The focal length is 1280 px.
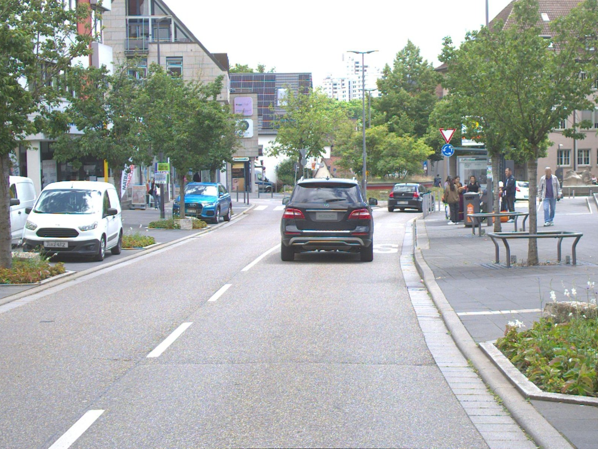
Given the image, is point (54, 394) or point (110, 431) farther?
point (54, 394)

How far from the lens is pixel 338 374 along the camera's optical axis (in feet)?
35.9

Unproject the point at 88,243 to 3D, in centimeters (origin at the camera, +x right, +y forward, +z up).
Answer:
(-445, 2707, -39)

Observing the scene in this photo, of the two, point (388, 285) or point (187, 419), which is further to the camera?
point (388, 285)

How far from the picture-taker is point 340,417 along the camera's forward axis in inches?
351

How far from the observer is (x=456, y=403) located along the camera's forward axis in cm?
947

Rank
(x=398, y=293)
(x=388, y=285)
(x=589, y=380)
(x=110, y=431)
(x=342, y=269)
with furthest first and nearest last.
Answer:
1. (x=342, y=269)
2. (x=388, y=285)
3. (x=398, y=293)
4. (x=589, y=380)
5. (x=110, y=431)

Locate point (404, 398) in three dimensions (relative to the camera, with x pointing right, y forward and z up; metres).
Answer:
(0.79, 9.61, -1.30)

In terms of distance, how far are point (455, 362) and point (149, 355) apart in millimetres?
2891

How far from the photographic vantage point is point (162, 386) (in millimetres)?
10207

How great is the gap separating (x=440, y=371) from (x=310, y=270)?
1266 centimetres

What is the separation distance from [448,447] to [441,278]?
1315 cm

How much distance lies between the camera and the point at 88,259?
90.6 ft

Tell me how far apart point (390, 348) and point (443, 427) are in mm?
4146

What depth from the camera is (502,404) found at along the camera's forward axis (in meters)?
9.52

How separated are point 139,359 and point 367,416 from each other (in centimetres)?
350

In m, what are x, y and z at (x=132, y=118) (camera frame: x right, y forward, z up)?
(-4.34, 33.45, 2.73)

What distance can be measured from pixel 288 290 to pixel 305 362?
26.0 feet

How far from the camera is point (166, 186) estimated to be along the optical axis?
62433mm

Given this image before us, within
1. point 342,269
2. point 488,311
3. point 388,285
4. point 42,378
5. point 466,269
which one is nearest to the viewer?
point 42,378

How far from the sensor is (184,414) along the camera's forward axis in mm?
9000

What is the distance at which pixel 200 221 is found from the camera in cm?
4575
